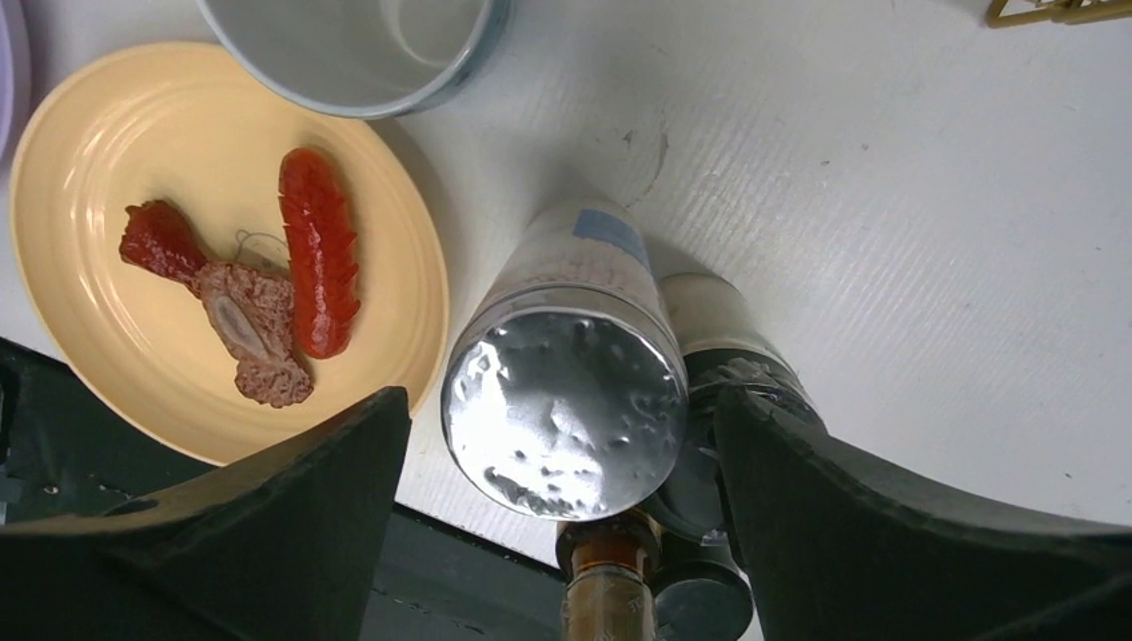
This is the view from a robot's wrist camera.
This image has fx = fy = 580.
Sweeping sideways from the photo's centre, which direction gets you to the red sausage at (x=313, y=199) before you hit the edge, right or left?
left
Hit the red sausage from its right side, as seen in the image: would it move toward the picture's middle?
no
